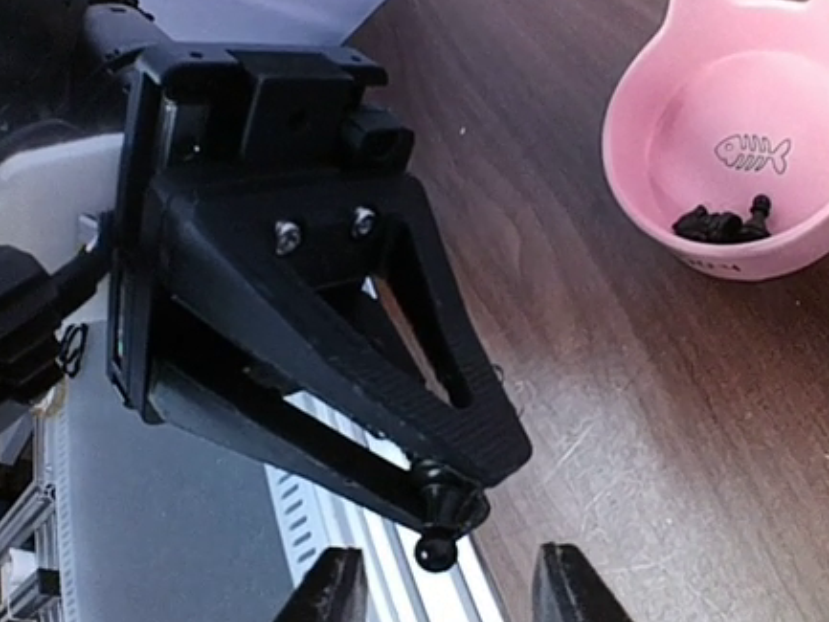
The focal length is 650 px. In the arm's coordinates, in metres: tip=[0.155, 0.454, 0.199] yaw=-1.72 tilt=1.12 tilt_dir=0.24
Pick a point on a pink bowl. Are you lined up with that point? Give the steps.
Pink bowl: pixel (749, 100)
Where the gripper would land if lowered straight down: (737, 565)
Gap right in the picture ≈ 0.055 m
Gap up in the picture ≈ 0.198 m
Picture right, in the arm's axes = (cos(yaw), sin(yaw)) = (cos(-1.72), sin(-1.72)) = (-0.149, -0.989)
Picture up, in the arm's axes = (-sin(yaw), cos(yaw)) = (0.989, -0.149)
Move = gap right × picture right + gap up × picture up = 0.055 × (-0.149, -0.989) + 0.198 × (0.989, -0.149) = (0.188, -0.084) m
Target = tip + move = (0.155, 0.454) + (0.188, -0.084) = (0.343, 0.370) m
Length of the move = √(0.188² + (-0.084)²) = 0.206 m
Lined up (within 0.02 m)? 0.206 ≥ 0.02, so no
